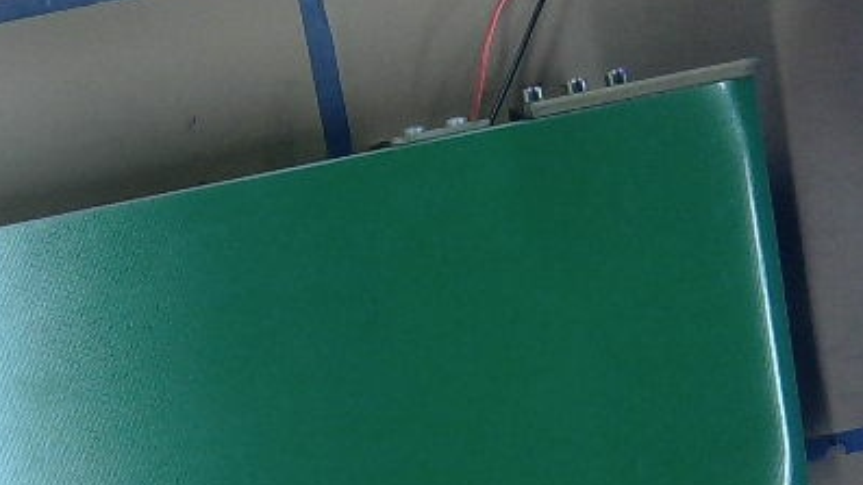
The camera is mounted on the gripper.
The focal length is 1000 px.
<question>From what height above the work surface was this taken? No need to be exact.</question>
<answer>about 404 millimeters</answer>
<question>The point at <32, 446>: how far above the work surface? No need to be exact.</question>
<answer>about 71 millimeters</answer>
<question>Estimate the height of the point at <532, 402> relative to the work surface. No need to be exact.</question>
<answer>about 73 millimeters</answer>
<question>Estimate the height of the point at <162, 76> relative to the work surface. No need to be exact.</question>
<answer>about 0 millimeters</answer>
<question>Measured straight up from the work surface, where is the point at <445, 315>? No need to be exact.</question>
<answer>about 72 millimeters</answer>
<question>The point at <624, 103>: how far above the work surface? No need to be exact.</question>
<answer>about 72 millimeters</answer>
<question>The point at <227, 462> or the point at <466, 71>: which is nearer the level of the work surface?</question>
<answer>the point at <466, 71></answer>
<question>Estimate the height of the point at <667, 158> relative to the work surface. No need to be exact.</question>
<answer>about 72 millimeters</answer>
